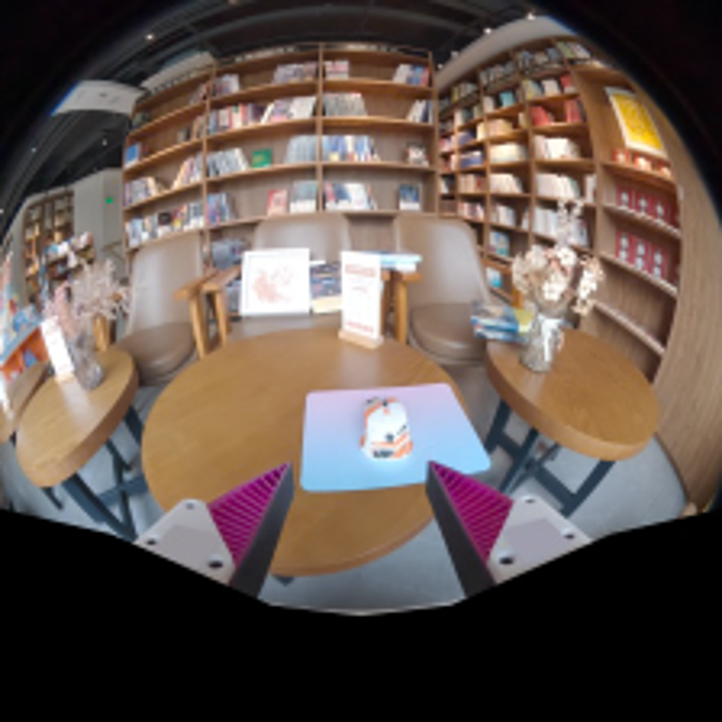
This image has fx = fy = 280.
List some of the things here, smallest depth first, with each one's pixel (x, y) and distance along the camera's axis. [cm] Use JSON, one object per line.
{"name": "pink and blue mouse pad", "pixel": [333, 462], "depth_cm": 36.4}
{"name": "round wooden side table", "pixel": [233, 417], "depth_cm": 43.5}
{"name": "glass flower vase", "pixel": [546, 340], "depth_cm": 51.9}
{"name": "white sign stand", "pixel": [362, 282], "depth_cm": 60.0}
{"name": "brown leather chair", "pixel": [162, 336], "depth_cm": 93.9}
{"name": "white framed picture", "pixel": [272, 282], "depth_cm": 108.3}
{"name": "brown leather chair", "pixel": [327, 236], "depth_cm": 113.2}
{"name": "brown leather chair", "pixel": [452, 272], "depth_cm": 123.5}
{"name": "book", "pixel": [259, 159], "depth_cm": 161.9}
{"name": "book", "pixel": [275, 198], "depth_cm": 184.2}
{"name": "book", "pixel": [410, 198], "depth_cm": 187.4}

